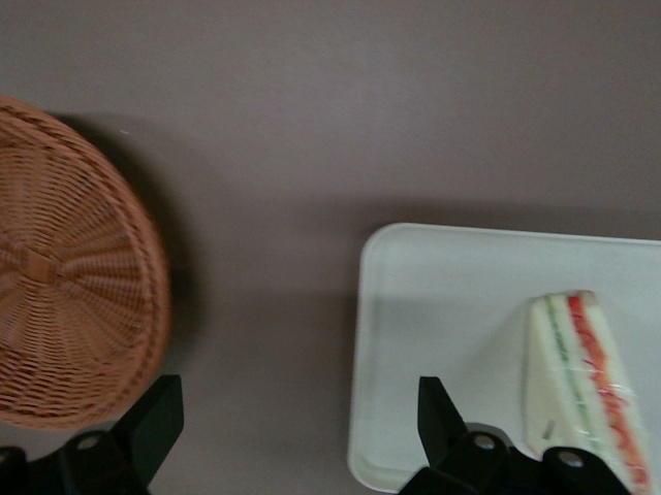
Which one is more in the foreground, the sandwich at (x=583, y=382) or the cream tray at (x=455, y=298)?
The sandwich.
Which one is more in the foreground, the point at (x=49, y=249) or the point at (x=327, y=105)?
The point at (x=327, y=105).
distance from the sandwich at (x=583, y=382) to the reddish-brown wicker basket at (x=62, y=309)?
449 mm.
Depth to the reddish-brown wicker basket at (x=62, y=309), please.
382 mm.
